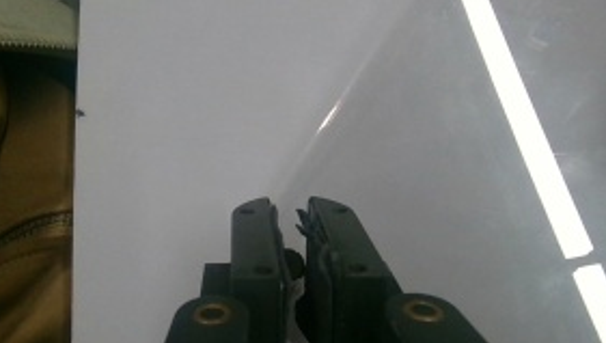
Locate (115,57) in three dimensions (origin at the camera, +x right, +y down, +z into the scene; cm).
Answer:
(-6.3, -3.8, 15.4)

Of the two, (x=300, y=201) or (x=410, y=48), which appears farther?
(x=410, y=48)

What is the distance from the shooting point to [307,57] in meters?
0.155

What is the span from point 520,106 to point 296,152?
6.8 centimetres

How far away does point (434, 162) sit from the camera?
138 mm

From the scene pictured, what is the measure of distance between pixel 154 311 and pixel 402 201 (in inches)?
2.82

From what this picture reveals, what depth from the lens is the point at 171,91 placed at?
0.147m

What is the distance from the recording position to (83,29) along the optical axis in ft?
0.526

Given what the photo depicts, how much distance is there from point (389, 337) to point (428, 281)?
47 millimetres

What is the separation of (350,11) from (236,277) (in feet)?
0.389

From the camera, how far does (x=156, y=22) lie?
16.2 centimetres

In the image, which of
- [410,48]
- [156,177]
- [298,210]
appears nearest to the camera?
[298,210]

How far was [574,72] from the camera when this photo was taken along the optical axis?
15.3cm

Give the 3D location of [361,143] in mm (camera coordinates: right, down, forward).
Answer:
(16, -8, 140)

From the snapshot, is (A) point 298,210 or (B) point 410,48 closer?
(A) point 298,210

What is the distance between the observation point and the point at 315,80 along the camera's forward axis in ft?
0.494

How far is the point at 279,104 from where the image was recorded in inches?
5.74

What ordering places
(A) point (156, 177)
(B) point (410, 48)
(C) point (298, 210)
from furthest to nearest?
(B) point (410, 48), (A) point (156, 177), (C) point (298, 210)

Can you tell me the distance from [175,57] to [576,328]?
0.135 metres

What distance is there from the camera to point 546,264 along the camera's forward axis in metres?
0.124

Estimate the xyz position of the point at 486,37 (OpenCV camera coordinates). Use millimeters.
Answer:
(58, -42, 160)

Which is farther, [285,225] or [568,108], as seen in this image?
[568,108]
